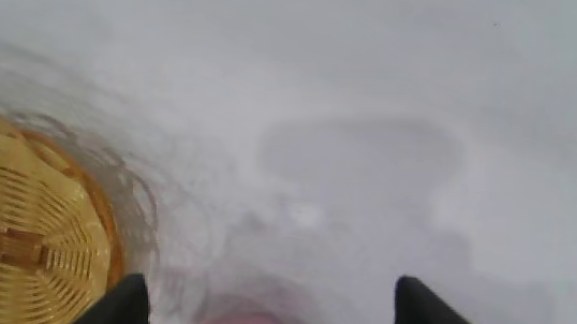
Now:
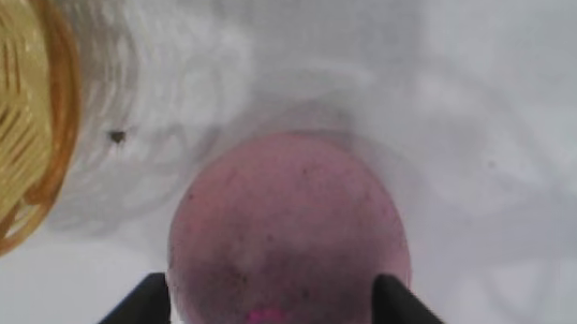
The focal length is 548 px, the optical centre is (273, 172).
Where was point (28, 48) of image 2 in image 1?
[98, 254]
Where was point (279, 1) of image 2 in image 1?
[246, 233]
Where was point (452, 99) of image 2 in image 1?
[351, 297]
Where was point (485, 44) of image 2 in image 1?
[368, 264]
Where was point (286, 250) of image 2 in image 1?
out of view
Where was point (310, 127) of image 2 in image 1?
[263, 311]
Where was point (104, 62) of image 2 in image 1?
[140, 264]
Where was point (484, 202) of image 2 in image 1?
out of view
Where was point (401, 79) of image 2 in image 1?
[320, 283]
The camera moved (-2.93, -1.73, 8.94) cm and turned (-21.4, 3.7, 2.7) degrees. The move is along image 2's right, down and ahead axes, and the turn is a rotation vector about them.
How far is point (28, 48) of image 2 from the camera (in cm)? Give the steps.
Same point in image 1: (98, 254)
Lens distortion: small
With the camera's turn undone = (98, 254) rotated by (21.4, -3.7, -2.7) degrees = (55, 56)
Parallax in x = 55 - 28 = 27 px
Pixels from centre = 55 - 273 = -218 px
Depth = (focal length × move right - pixels from centre × move ahead) / parallax = (548 × (-2.93) - (-218) × 8.94) / 27 = (-1605.64 - (-1948.92)) / 27 = 343.28 / 27 = 12.7 cm
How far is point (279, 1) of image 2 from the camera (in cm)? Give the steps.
Same point in image 1: (246, 233)
Lens distortion: small
With the camera's turn undone = (246, 233) rotated by (21.4, -3.7, -2.7) degrees = (207, 27)
Parallax in x = 207 - 279 = -72 px
Pixels from centre = 207 - 273 = -66 px
Depth = (focal length × move right - pixels from centre × move ahead) / parallax = (548 × (-2.93) - (-66) × 8.94) / (-72) = (-1605.64 - (-590.04)) / (-72) = -1015.6 / (-72) = 14.1 cm
